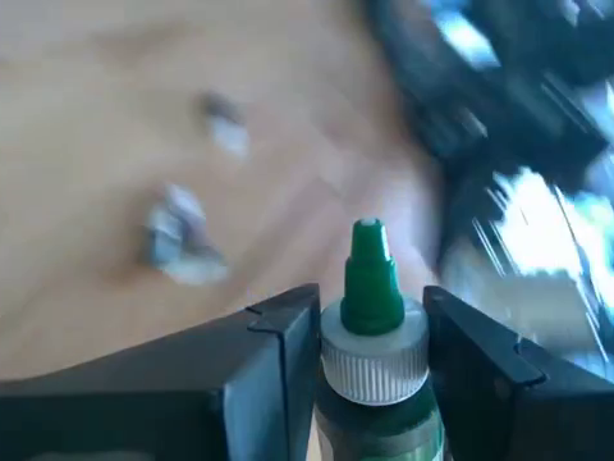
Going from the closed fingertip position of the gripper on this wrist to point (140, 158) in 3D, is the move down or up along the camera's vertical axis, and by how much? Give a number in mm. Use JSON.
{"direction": "up", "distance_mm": 75}

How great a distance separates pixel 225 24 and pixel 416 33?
0.33m

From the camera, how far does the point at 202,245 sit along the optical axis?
14.15 inches

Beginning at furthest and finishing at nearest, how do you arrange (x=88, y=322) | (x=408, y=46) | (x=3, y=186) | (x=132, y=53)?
1. (x=408, y=46)
2. (x=132, y=53)
3. (x=88, y=322)
4. (x=3, y=186)

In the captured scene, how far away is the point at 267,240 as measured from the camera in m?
0.41

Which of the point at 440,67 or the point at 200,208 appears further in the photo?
the point at 440,67

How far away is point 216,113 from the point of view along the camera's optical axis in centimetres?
38.4

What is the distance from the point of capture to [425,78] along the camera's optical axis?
616 mm

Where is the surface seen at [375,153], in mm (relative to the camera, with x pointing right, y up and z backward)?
(90, 101, -538)

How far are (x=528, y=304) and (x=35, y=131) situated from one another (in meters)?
0.59

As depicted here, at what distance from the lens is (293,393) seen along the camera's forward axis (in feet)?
0.23

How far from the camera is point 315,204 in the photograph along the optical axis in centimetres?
45.7

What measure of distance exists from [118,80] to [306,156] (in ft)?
0.64

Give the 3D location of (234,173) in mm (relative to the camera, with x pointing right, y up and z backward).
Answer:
(-66, 53, -390)

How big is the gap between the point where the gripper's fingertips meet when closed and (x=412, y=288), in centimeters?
47.6

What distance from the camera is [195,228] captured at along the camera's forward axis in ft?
1.17

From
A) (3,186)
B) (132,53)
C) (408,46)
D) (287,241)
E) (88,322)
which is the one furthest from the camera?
(408,46)

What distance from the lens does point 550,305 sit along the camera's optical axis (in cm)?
54.9

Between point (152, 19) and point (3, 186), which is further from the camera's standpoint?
point (152, 19)

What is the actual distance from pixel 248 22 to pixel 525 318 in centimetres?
51.9

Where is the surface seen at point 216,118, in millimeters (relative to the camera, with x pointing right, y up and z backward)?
(-81, 102, -383)

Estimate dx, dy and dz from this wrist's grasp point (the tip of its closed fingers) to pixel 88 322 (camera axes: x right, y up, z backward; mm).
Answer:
(-168, -44, -188)

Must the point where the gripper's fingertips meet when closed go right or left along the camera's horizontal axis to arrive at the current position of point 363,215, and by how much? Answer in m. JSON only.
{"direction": "right", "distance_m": 0.053}

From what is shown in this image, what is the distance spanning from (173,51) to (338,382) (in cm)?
35.0

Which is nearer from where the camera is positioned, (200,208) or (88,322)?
(88,322)

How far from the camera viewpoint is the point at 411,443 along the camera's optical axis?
87 millimetres
